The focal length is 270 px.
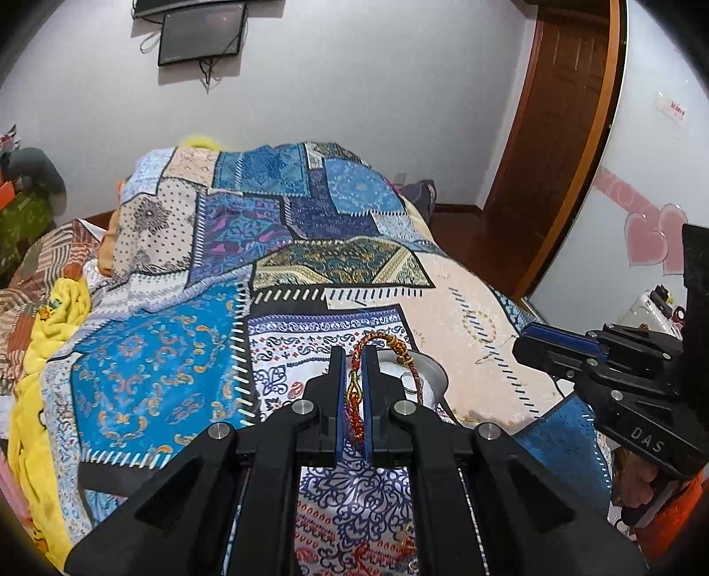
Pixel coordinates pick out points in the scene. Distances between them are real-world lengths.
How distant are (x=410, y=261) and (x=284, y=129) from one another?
4.057ft

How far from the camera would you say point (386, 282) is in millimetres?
341

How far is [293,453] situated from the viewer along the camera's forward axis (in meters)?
0.061

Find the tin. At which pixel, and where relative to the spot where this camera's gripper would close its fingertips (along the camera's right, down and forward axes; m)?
[428, 376], offset (0.065, 0.045, 0.095)

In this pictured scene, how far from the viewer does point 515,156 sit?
1.634m

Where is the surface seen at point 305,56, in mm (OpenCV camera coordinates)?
(-248, -1141, 978)

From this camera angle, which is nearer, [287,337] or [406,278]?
[287,337]

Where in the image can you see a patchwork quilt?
(309, 266)

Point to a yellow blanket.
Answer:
[40,354]

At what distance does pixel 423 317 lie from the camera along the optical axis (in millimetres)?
319

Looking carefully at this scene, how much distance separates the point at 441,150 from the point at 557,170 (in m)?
0.835

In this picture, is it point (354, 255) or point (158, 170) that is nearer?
point (354, 255)

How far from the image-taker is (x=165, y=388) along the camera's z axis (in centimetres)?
19.0

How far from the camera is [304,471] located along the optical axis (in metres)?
0.166

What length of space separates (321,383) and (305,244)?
0.324 metres

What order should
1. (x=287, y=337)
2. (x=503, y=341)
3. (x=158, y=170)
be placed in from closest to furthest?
(x=287, y=337)
(x=503, y=341)
(x=158, y=170)

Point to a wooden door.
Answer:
(558, 133)

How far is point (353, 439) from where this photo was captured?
0.180m

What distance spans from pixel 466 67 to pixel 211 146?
5.352 ft

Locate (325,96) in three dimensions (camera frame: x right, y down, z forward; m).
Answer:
(-0.160, -0.998, 1.180)

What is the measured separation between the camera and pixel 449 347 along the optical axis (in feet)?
0.960
